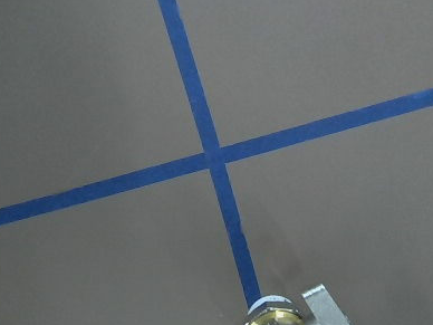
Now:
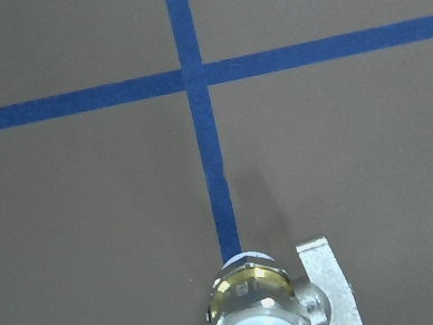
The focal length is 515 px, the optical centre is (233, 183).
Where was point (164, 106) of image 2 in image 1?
[192, 181]
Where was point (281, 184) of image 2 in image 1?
[288, 236]
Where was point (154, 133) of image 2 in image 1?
[186, 203]
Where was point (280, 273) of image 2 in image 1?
[293, 312]
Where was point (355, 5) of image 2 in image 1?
[334, 95]
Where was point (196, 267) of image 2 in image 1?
[225, 305]
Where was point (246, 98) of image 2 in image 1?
[255, 171]
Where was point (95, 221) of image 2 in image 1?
[143, 274]
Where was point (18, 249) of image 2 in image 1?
[83, 300]
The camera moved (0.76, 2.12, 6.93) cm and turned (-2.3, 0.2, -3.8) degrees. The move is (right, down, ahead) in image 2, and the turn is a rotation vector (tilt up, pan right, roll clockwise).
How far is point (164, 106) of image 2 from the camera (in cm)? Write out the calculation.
Match in image 1: (192, 181)
Lens distortion: small
Without the rotation = (192, 181) rotated by (2.3, -0.2, 3.8) degrees = (191, 158)
Shift in y = 158 - 106 = 52 px
Pixels from centre = 158 - 183 = -25 px
Depth = (focal length · move down - pixels from centre · move ahead) / shift = (515 · 2.12 - (-25) · 6.93) / 52 = (1091.8 - (-173.25)) / 52 = 1265.05 / 52 = 24.3 cm
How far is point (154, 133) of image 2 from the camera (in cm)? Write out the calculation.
Match in image 1: (186, 203)
Lens distortion: small
Without the rotation = (186, 203) rotated by (2.3, -0.2, 3.8) degrees = (184, 179)
Shift in y = 179 - 133 = 46 px
Pixels from centre = 179 - 183 = -4 px
Depth = (focal length · move down - pixels from centre · move ahead) / shift = (515 · 2.12 - (-4) · 6.93) / 46 = (1091.8 - (-27.72)) / 46 = 1119.52 / 46 = 24.3 cm
